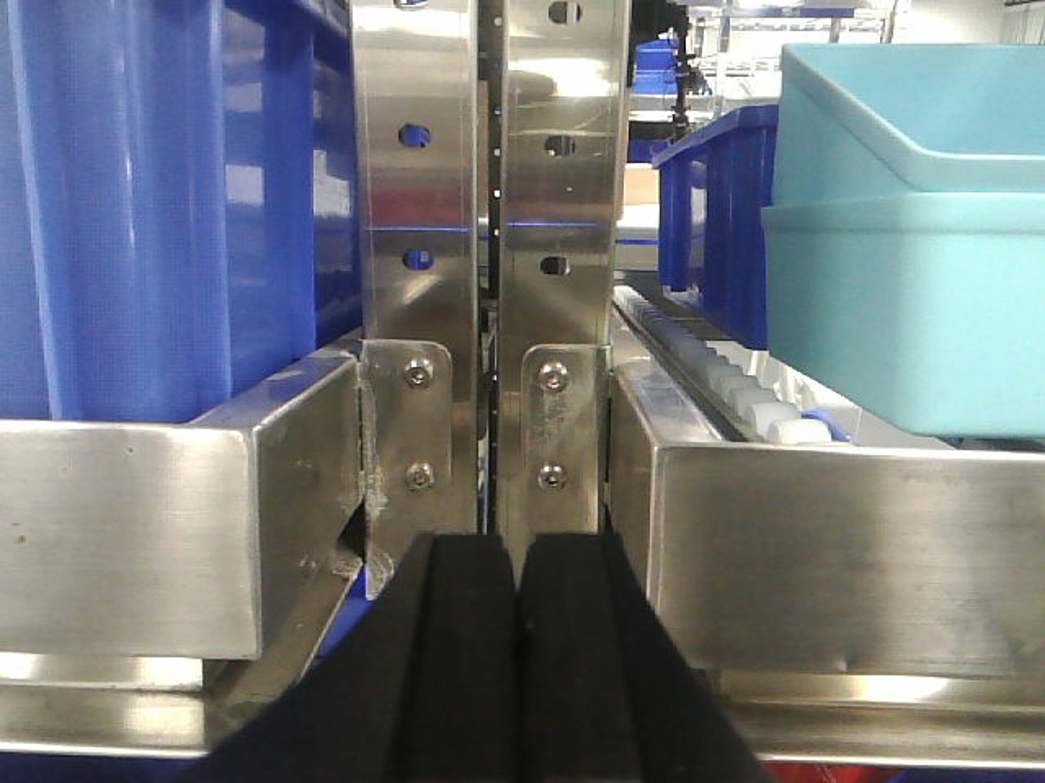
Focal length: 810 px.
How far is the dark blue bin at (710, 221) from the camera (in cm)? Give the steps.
Real size ≈ 15.6 cm
Opposite edges: (706, 315), (716, 121)
Apparent size = √((716 - 706)² + (315 - 121)²) = 194 px
Depth = focal length · real size / apparent size = 810 · 15.6 / 194 = 65.1 cm
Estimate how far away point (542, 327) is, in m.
0.34
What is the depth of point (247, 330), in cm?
29.6
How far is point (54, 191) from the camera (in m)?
0.23
